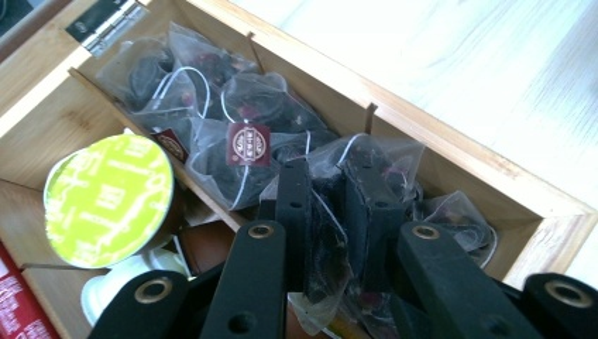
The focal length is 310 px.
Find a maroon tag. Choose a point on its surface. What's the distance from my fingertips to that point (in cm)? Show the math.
Where the fingertips would meet: pixel (325, 190), depth: about 11.4 cm
Maroon tag: pixel (247, 137), depth: about 14.3 cm
Forward = object depth - fingertip depth = 14.3 - 11.4 = 2.9 cm
Right of the fingertips: about -3.4 cm
Down from the fingertips: about -2.2 cm
Distance = sqrt(forward^2 + right^2 + down^2) = sqrt(2.9^2 + (-3.4)^2 + (-2.2)^2) = 5.0 cm
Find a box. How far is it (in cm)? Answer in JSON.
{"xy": [58, 113], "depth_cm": 16.7}
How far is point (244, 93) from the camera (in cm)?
14.6
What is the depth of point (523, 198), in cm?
10.1
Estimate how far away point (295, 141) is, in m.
0.149
